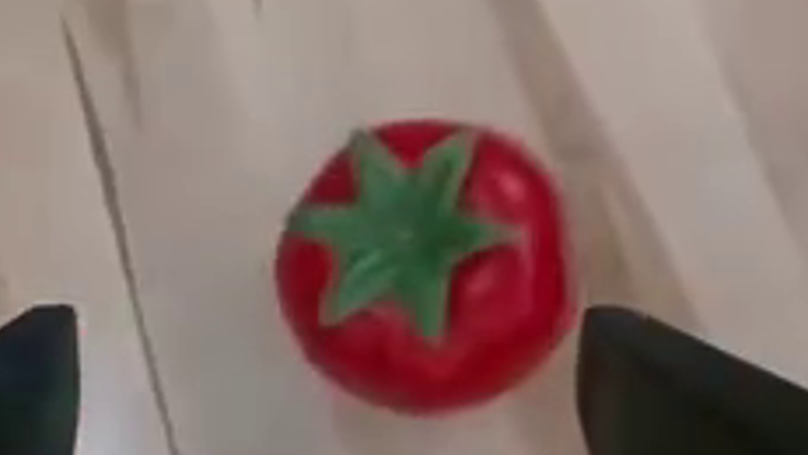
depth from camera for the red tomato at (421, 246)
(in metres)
Somewhere near 0.24 m.
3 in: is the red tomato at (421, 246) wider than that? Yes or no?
no
